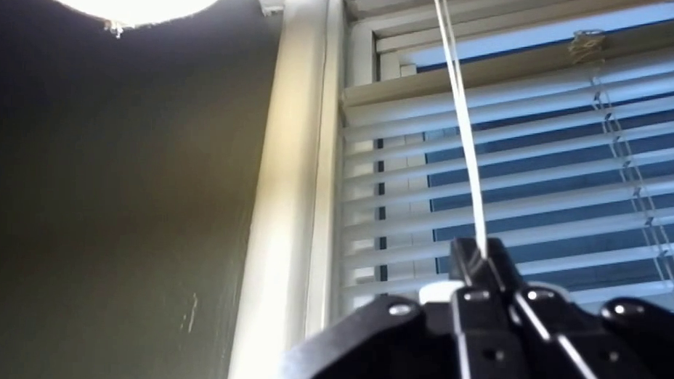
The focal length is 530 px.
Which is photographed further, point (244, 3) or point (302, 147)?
point (244, 3)

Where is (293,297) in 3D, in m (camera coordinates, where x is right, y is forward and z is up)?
(-0.025, 0.307, -0.062)

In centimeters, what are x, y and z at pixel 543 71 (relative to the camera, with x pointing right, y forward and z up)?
(17.1, 43.6, 9.8)

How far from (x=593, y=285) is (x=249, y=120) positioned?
279 mm

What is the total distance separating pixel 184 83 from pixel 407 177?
0.723 ft

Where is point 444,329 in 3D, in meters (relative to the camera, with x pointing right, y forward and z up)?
(0.024, 0.116, -0.031)

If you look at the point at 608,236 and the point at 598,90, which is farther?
the point at 598,90

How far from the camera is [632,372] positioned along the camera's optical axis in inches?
3.46

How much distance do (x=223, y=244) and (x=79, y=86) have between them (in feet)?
0.893

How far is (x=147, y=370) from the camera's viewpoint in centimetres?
31.0

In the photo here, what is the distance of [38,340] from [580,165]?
38.6cm

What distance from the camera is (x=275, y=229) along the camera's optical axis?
1.122 feet

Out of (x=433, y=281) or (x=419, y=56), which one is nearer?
(x=433, y=281)

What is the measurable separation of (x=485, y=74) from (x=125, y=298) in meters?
0.324

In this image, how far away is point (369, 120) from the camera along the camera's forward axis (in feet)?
1.433

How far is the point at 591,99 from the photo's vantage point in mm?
413

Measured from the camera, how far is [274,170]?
376 millimetres

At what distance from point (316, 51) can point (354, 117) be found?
0.068m

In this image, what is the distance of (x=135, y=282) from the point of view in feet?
1.175

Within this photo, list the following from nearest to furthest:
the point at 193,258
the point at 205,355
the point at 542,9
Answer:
the point at 205,355
the point at 193,258
the point at 542,9

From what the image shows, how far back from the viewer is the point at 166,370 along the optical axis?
307 mm

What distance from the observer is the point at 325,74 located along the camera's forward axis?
444mm

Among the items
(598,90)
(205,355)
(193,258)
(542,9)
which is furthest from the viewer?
(542,9)
